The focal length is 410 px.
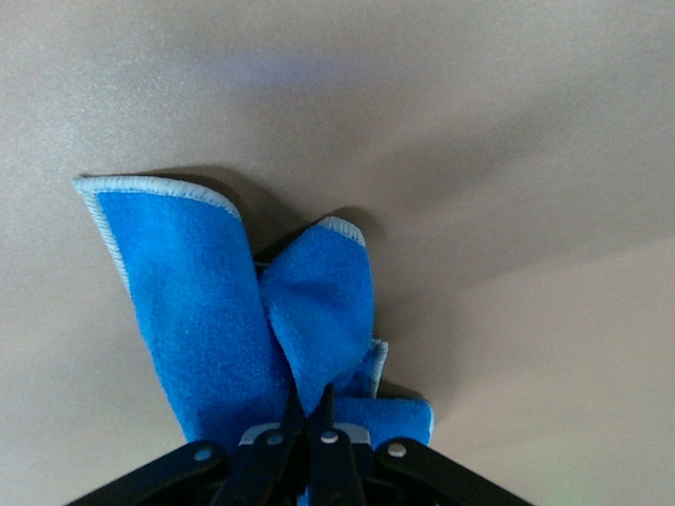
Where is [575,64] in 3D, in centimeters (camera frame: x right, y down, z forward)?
(7.3, -5.9, 12.6)

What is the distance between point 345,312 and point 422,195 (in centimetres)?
5.3

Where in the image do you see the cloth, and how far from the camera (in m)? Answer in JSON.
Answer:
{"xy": [200, 295], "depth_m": 0.141}

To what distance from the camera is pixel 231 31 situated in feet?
0.418

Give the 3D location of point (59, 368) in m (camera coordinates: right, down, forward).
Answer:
(-0.167, 0.068, 0.240)

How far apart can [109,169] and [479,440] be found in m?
0.249

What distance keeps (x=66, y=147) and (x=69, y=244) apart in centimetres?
5.0

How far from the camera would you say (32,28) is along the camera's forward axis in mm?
131

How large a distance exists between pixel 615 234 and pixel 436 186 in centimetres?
7.5

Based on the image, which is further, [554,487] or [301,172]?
[554,487]

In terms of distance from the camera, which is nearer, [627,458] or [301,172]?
[301,172]

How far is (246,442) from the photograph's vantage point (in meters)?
0.122

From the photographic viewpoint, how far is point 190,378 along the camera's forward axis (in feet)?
0.453

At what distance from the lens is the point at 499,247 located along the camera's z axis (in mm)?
167

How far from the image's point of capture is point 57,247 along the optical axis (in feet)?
0.607

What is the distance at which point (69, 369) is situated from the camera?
0.240 m

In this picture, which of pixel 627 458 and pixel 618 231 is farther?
pixel 627 458

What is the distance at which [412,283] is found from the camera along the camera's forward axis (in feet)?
0.596
